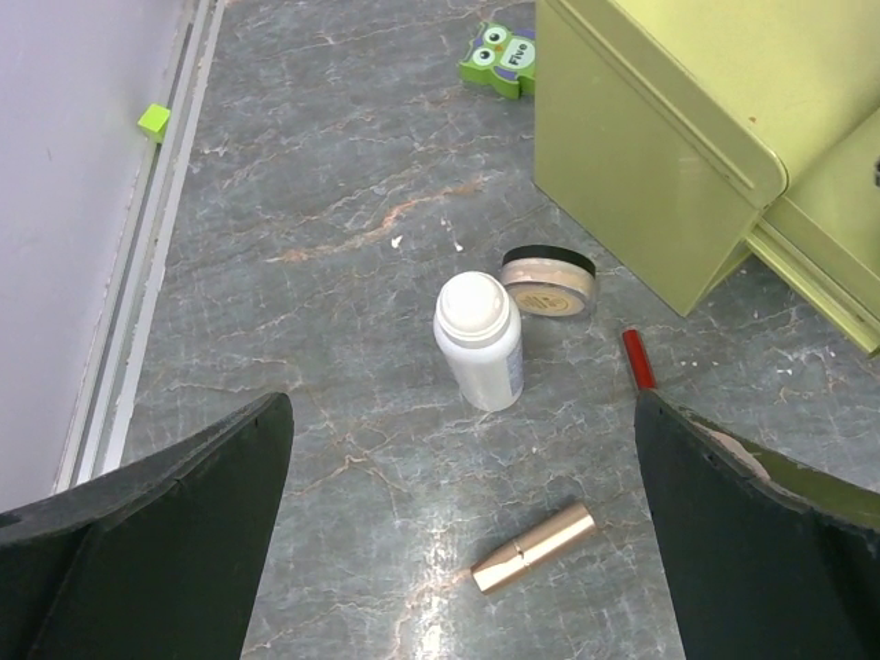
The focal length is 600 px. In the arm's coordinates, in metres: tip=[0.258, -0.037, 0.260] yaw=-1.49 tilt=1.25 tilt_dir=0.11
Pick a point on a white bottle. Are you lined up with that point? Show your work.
White bottle: pixel (477, 315)
Where the gripper would land if it went straight down: (503, 498)
Error right in the image ~ -0.004 m
Error up in the image ~ 0.066 m
Image right, in the arm's axes = (cos(yaw), sin(yaw)) = (cos(-1.49), sin(-1.49)) = (0.081, -0.997)
Image up, in the arm's axes = (-sin(yaw), cos(yaw)) = (0.997, 0.081)
Move = error right * image right + error up * image up = -0.004 * (0.081, -0.997) + 0.066 * (0.997, 0.081) = (0.065, 0.009) m
Target = tip + move = (0.258, -0.037) + (0.065, 0.009) = (0.323, -0.028) m
Length of the move = sqrt(0.065**2 + 0.009**2) = 0.066 m
Lined up (within 0.02 m)? 0.066 >= 0.02, so no
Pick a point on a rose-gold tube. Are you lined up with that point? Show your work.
Rose-gold tube: pixel (569, 525)
Where the gripper would land if it went straight down: (503, 498)
Error right in the image ~ 0.040 m
Error up in the image ~ -0.018 m
Image right, in the arm's axes = (cos(yaw), sin(yaw)) = (cos(-1.49), sin(-1.49)) = (0.081, -0.997)
Image up, in the arm's axes = (-sin(yaw), cos(yaw)) = (0.997, 0.081)
Move = error right * image right + error up * image up = 0.040 * (0.081, -0.997) + (-0.018) * (0.997, 0.081) = (-0.015, -0.041) m
Target = tip + move = (0.258, -0.037) + (-0.015, -0.041) = (0.243, -0.078) m
Length of the move = sqrt((-0.015)**2 + (-0.041)**2) = 0.044 m
Lined up (within 0.02 m)? 0.044 >= 0.02, so no
